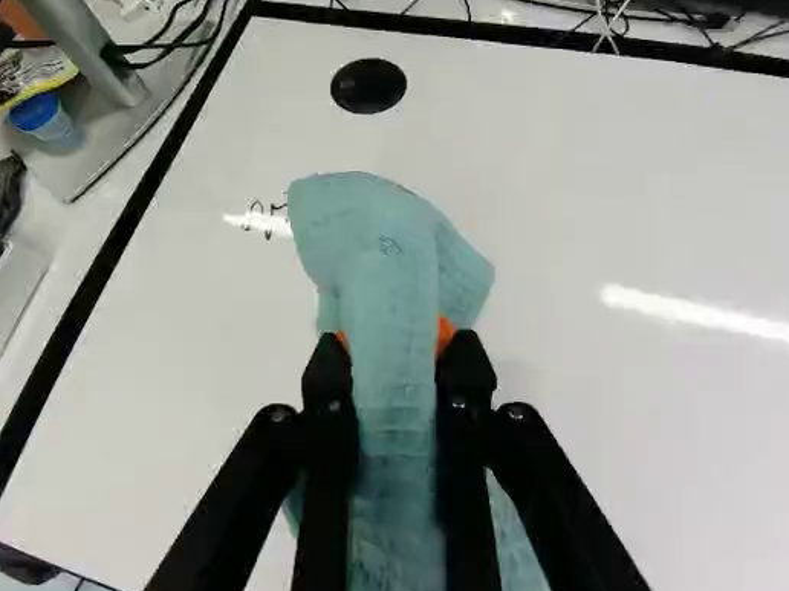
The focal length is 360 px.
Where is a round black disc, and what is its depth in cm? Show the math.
Pixel: (367, 84)
Endpoints: (331, 86), (405, 86)
Span in the image = 405 - 331 = 74 px
Real span ≈ 8.9 cm
Distance from the camera = focal length · real span / span in the image = 360 · 8.9 / 74 = 43.3 cm
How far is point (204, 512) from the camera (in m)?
0.094
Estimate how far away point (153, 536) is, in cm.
26.0
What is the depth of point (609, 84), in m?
0.414
